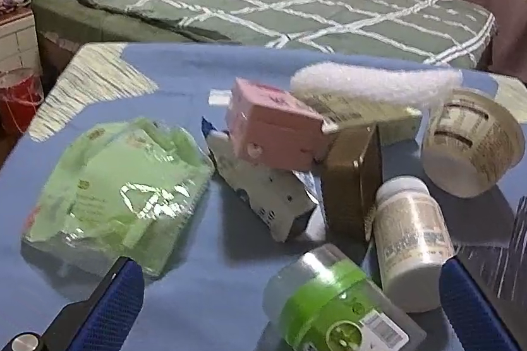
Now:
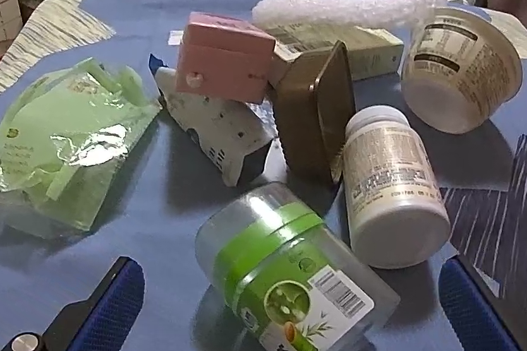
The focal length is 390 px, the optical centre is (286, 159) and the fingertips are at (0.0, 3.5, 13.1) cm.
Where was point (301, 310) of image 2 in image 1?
[355, 343]
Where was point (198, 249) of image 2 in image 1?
[266, 297]
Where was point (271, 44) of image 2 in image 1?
[319, 124]
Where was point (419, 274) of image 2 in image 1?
[435, 317]
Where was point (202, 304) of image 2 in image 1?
[262, 339]
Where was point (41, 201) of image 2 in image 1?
[116, 249]
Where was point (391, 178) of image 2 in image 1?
[417, 240]
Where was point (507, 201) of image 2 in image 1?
[508, 255]
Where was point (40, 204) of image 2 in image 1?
[115, 251]
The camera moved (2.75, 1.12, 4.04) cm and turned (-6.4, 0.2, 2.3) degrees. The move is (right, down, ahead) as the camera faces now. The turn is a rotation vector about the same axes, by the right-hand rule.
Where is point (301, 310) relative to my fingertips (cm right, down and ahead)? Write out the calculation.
Match in image 1: (355, 343)
Lens distortion: too large to triangulate
Estimated depth ≈ 12.2 cm
Right of the camera ≈ 0.5 cm
Down from the camera ≈ 5.0 cm
Offset = (right, down, depth) − fingertips = (0.5, 5.0, 12.2) − (0.0, 3.5, 13.1) = (0.5, 1.5, -0.9) cm
Is that point where the fingertips would close? maybe
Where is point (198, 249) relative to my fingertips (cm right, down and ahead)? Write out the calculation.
Match in image 1: (266, 297)
Lens distortion: small
Without the rotation = (266, 297) rotated by (6.4, -0.2, -2.3) degrees = (270, 250)
Disparity in x = 270 − 198 = 72 px
Pixels from centre = 270 − 286 = -16 px
Depth = (focal length × move right − pixels from centre × move ahead) ÷ disparity = (390 × 2.75 − (-16) × 4.04) ÷ 72 = (1072.5 − (-64.64)) ÷ 72 = 1137.14 ÷ 72 = 15.8 cm
Right of the camera ≈ -3.7 cm
Down from the camera ≈ 3.8 cm
Offset = (right, down, depth) − fingertips = (-3.7, 3.8, 15.8) − (0.0, 3.5, 13.1) = (-3.7, 0.3, 2.7) cm
Is that point where the fingertips would close? no
